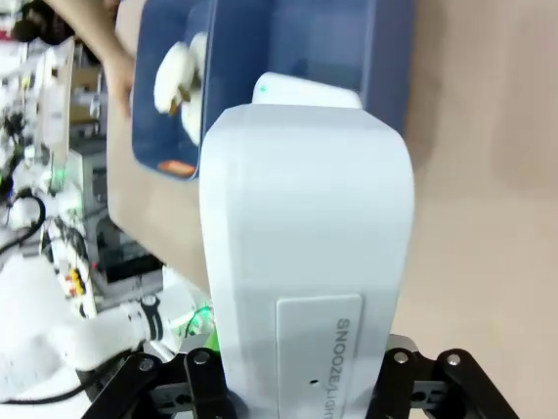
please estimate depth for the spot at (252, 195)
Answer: 0.072m
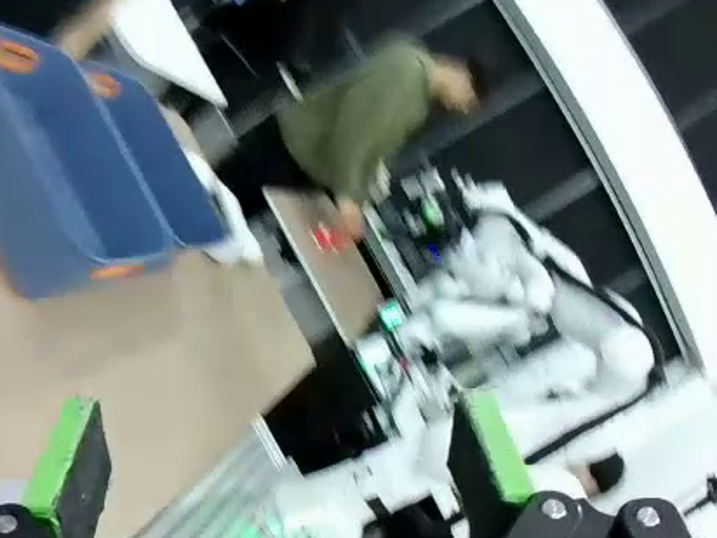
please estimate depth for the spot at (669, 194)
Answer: 4.129m
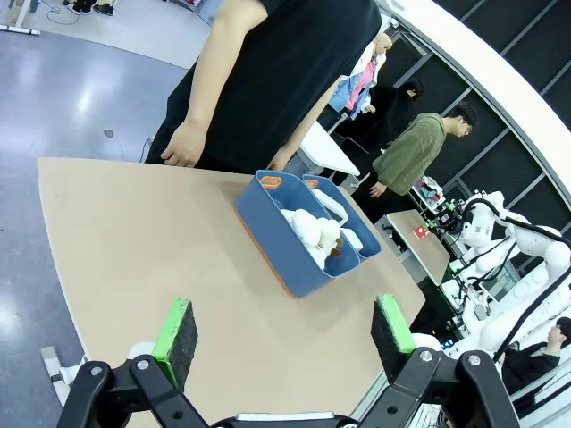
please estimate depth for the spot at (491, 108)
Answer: 3.782m
